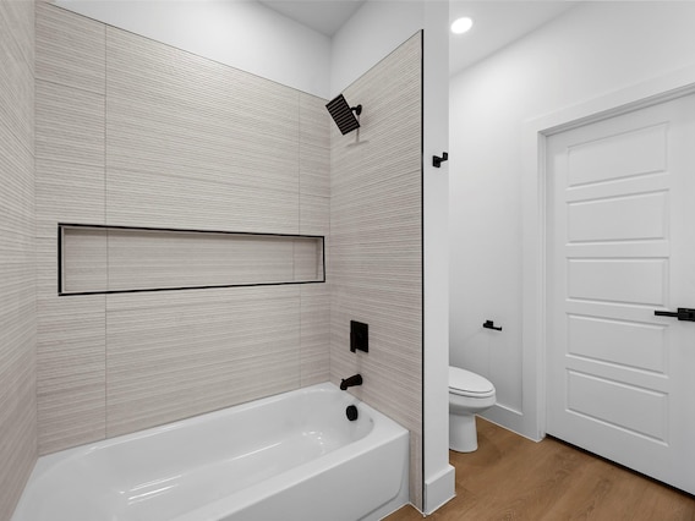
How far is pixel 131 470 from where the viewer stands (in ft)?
4.74

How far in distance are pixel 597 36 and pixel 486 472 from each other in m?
2.56

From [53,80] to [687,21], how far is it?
114 inches

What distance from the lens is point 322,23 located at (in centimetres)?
202

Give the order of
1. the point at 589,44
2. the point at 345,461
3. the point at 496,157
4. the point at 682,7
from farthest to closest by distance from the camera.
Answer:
the point at 496,157 → the point at 589,44 → the point at 682,7 → the point at 345,461

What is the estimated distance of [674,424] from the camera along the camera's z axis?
5.57 ft

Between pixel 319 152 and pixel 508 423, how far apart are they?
227cm

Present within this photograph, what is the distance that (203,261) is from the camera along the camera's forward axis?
172 cm

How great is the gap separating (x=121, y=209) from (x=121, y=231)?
0.11m

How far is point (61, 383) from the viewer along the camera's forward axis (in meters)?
1.34

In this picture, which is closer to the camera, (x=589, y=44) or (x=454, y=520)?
(x=454, y=520)

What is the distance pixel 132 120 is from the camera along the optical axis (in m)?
1.50

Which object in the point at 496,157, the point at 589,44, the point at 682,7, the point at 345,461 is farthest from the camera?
the point at 496,157

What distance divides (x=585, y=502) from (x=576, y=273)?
3.99 ft

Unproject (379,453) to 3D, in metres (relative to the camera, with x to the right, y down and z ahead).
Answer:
(0.14, 0.85, 1.44)

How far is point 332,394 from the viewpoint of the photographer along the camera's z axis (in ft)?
6.49

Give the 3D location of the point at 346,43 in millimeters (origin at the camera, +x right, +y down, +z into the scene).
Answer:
(-6, -1339, 1996)

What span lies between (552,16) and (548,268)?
159 centimetres

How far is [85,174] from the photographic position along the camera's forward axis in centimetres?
138

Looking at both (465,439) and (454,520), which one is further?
(465,439)

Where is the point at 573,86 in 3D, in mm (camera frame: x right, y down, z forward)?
(1369, -1061, 2002)

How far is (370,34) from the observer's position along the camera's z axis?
1.81 metres
